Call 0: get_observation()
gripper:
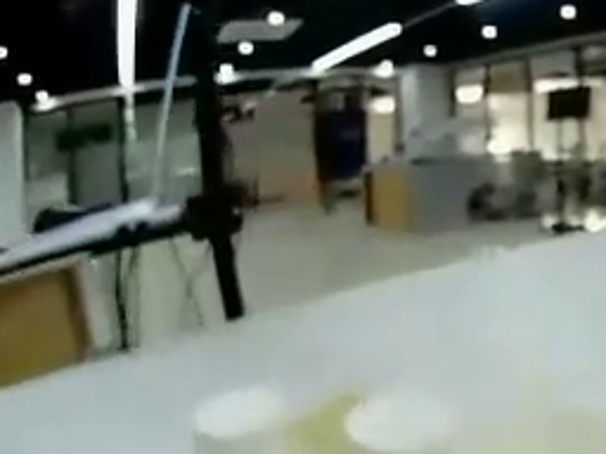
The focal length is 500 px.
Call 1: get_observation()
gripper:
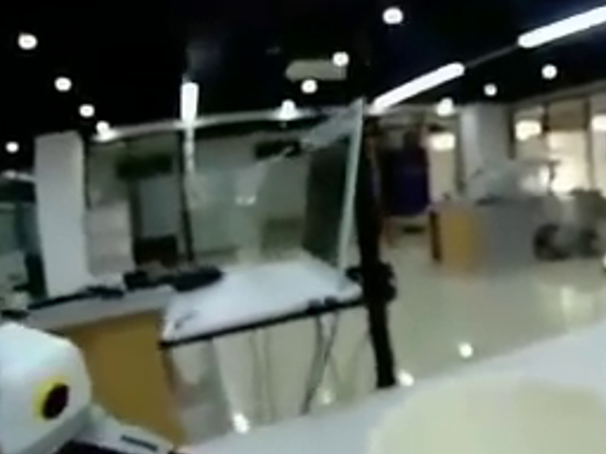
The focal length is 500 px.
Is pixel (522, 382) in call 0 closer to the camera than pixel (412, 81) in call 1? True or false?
true
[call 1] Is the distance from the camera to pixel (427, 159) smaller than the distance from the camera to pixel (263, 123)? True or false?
true
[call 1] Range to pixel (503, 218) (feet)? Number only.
17
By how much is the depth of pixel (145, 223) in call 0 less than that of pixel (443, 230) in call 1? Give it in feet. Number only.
17
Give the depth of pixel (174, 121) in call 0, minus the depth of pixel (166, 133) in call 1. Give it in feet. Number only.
-4
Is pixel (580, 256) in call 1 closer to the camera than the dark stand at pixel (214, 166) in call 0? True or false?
false
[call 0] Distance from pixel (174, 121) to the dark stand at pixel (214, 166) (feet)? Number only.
18
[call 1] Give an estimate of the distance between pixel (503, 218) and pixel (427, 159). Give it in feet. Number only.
4
